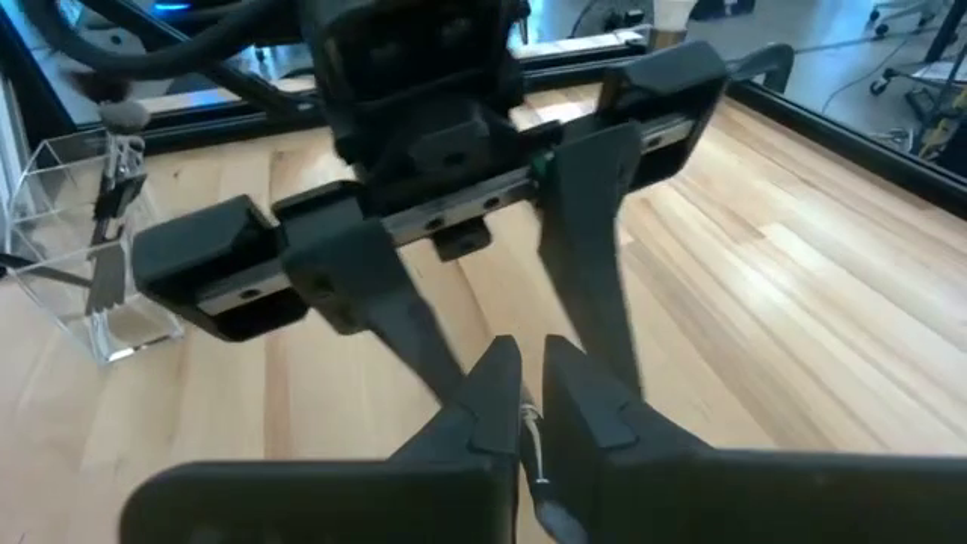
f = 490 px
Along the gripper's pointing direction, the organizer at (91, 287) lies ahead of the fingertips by 7 in.
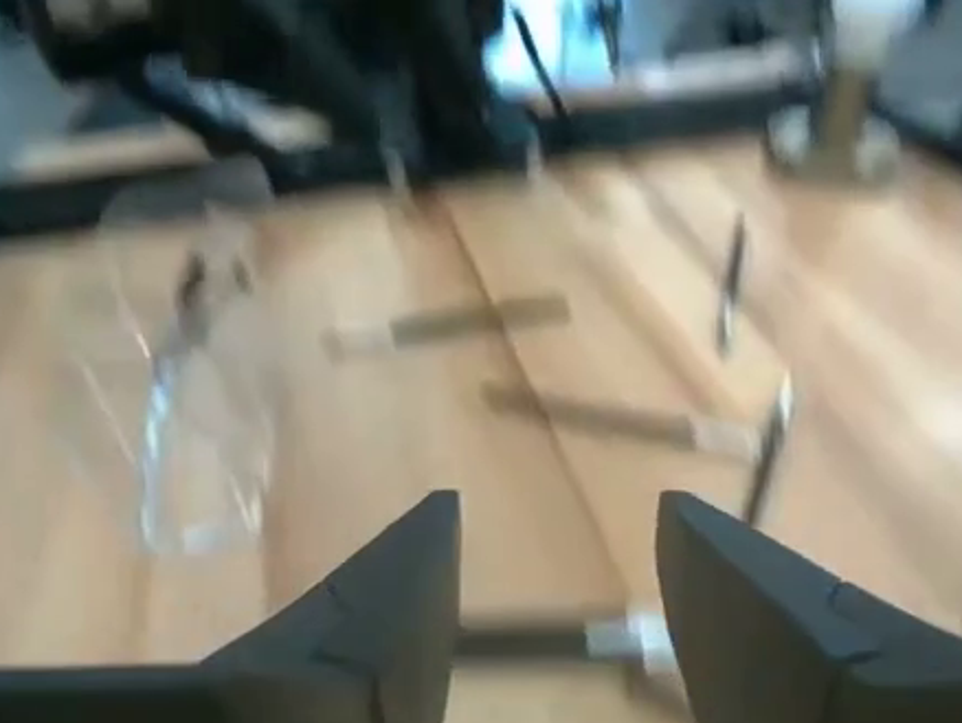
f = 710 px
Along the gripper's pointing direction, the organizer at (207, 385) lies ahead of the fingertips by 10 in.
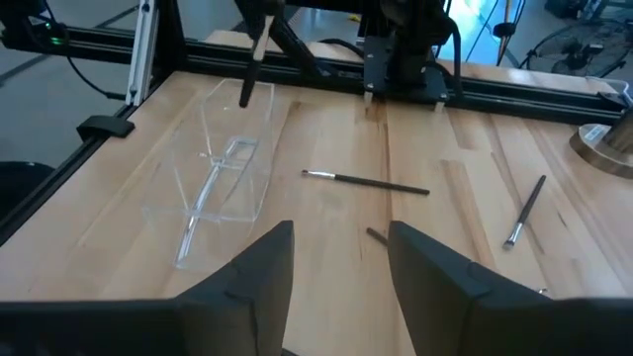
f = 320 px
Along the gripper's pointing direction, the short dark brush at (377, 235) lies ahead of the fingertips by 7 in.
